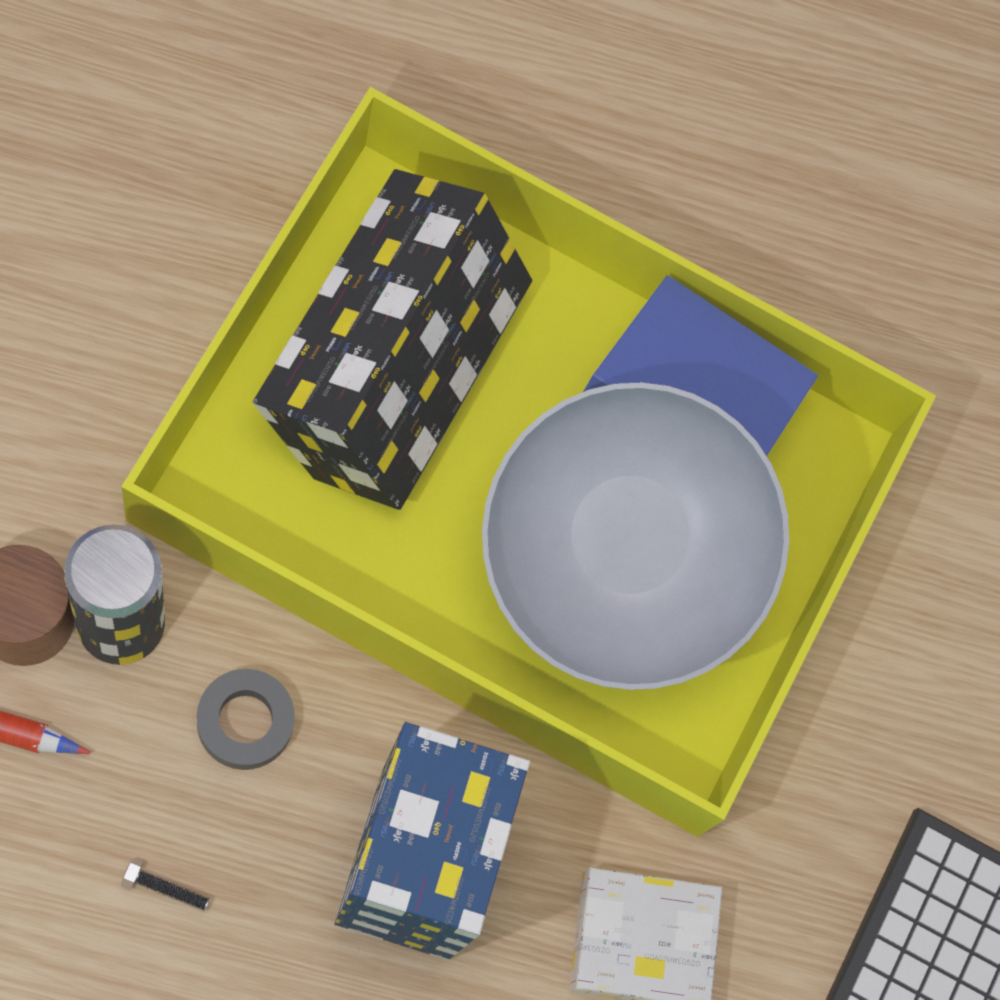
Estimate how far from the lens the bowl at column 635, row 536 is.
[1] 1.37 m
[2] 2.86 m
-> [1]
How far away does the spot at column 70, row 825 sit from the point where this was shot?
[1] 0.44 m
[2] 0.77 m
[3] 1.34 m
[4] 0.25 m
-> [3]
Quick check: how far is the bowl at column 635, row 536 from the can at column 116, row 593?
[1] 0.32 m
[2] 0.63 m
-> [1]
